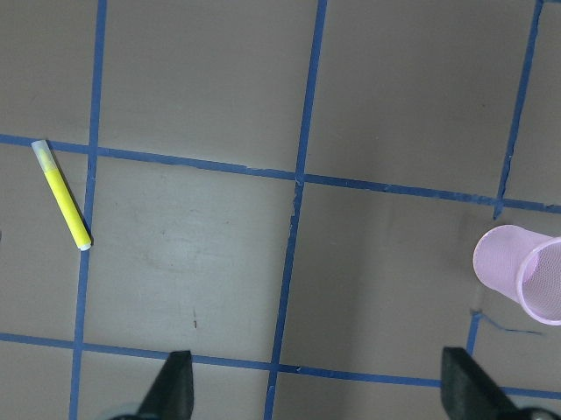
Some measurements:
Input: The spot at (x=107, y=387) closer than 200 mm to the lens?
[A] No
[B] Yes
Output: A
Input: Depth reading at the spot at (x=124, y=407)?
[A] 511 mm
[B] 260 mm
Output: A
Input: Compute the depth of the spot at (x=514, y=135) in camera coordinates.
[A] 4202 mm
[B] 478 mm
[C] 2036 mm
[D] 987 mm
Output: B
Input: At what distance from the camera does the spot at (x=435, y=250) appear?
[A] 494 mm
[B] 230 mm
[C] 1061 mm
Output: A
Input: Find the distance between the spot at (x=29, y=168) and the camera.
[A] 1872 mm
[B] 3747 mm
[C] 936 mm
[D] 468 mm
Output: D
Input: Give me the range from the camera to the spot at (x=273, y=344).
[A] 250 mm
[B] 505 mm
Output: B
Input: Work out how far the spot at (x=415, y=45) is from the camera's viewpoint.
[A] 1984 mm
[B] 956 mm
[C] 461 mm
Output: C
